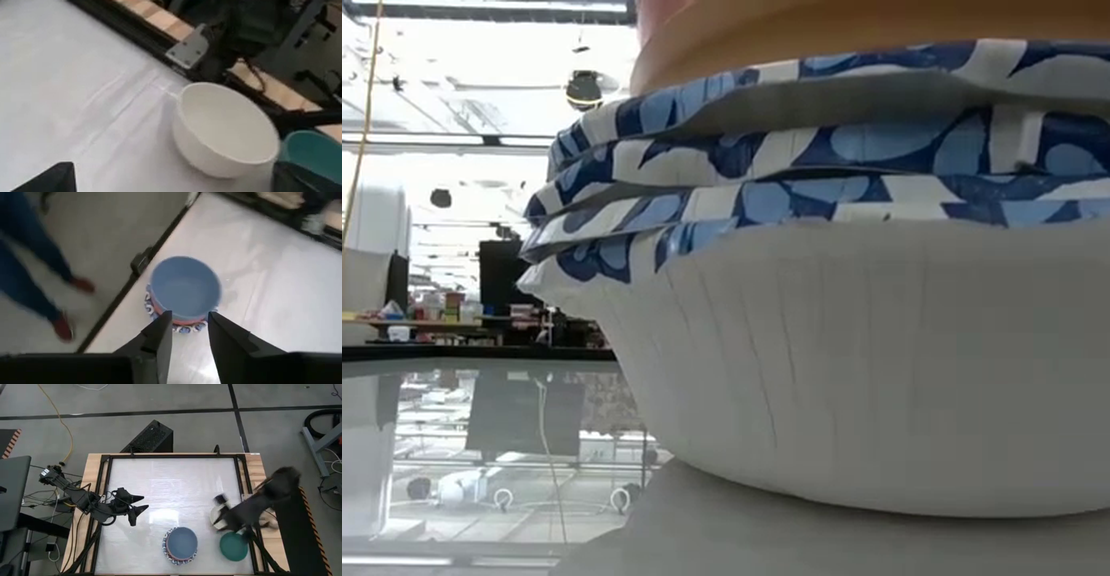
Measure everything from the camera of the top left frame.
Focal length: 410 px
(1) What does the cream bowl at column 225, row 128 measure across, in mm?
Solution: 152
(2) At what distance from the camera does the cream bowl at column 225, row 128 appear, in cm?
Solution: 61.8
